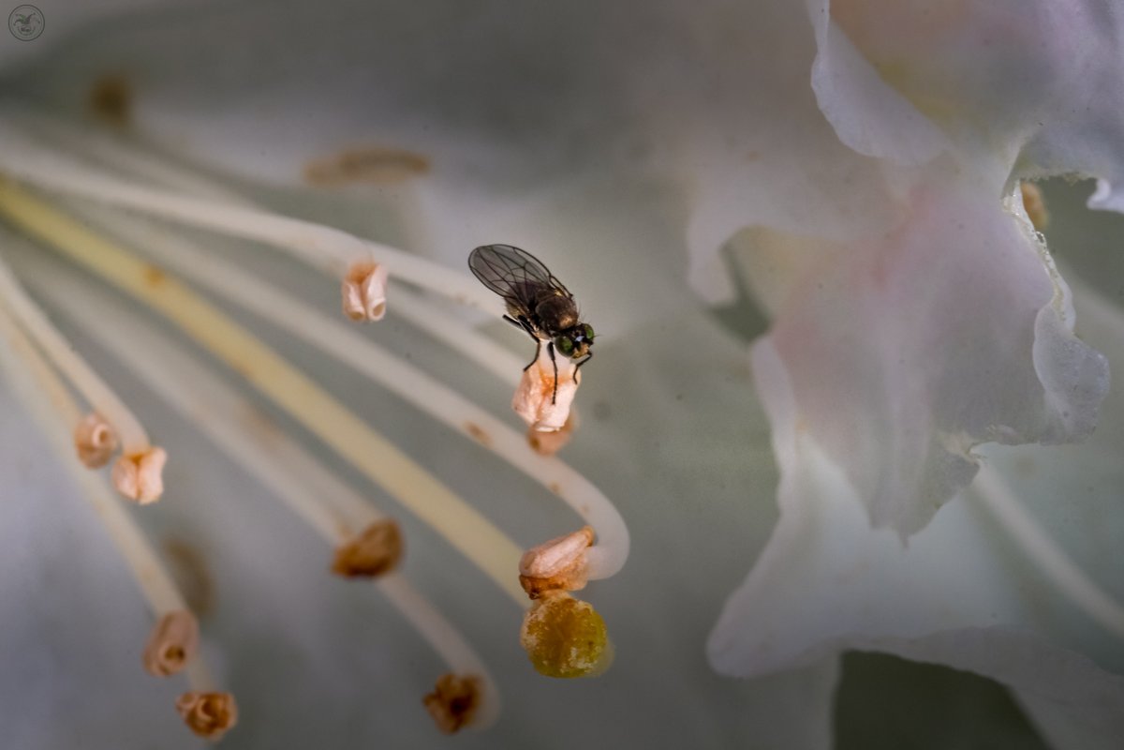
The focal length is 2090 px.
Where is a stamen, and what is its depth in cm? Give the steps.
Pixel: (387, 378)
Opposite edges: (0, 193), (625, 531)
Size in pixels = √((625 - 0)² + (531 - 193)²) = 711 px
Physical size ≈ 2.1 cm
Depth = focal length · physical size / size in pixels = 2090 · 2.1 / 711 = 6.2 cm
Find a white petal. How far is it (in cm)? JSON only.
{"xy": [926, 349], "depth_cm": 5.5}
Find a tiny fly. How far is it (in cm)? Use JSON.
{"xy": [534, 303], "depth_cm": 5.7}
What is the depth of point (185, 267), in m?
0.062
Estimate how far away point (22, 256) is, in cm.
6.1
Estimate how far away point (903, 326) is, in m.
0.056
